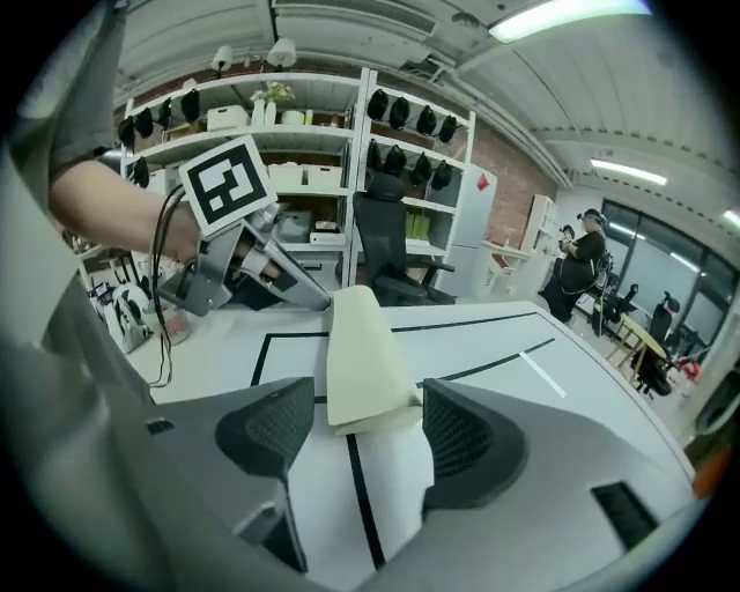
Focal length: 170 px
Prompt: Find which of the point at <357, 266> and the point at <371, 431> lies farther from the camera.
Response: The more distant is the point at <357, 266>.

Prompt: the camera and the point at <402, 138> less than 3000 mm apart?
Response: yes

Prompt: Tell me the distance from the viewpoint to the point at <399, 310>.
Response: 247 mm or so.

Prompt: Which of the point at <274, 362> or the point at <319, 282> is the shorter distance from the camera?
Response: The point at <274, 362> is in front.

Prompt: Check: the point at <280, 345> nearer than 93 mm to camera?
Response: no

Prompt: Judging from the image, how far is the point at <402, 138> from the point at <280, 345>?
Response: Roughly 2281 mm.

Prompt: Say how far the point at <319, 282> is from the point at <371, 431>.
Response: About 1446 mm.

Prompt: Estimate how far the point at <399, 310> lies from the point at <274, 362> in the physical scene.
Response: 172 mm

